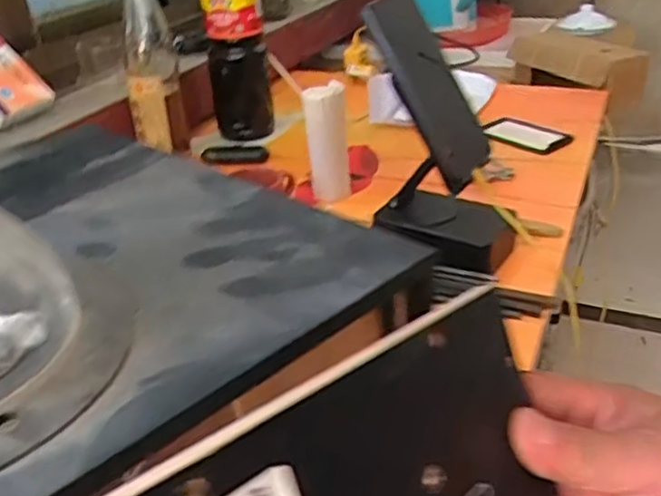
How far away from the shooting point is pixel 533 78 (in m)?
1.095

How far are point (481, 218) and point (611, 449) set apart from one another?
39.4 centimetres

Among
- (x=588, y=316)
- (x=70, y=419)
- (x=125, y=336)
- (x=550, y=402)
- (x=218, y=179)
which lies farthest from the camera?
(x=588, y=316)

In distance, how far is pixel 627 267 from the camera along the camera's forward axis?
1.469 metres

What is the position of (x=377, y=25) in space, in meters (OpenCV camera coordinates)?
(0.039, -0.182, 0.558)

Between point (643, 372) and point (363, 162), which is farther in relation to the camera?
point (643, 372)

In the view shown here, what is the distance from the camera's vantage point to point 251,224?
1.002 feet

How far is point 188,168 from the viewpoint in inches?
14.38

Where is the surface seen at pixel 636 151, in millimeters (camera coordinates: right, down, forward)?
(806, -253, 1809)

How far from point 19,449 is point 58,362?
0.107ft

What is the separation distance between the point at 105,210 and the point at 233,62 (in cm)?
57.6

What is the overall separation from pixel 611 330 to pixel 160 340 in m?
1.252

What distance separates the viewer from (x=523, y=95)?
0.971 meters

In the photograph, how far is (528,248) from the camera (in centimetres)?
63.9

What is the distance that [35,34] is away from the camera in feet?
2.824

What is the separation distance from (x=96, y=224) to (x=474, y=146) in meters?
0.379

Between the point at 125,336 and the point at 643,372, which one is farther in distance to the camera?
the point at 643,372

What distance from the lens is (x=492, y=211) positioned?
629mm

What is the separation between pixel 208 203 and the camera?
0.330 m

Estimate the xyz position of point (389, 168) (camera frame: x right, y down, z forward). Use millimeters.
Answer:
(69, -94, 806)

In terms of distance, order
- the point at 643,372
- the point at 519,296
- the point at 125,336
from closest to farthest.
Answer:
the point at 125,336, the point at 519,296, the point at 643,372

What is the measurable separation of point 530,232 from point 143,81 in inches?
17.90

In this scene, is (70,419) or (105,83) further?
(105,83)
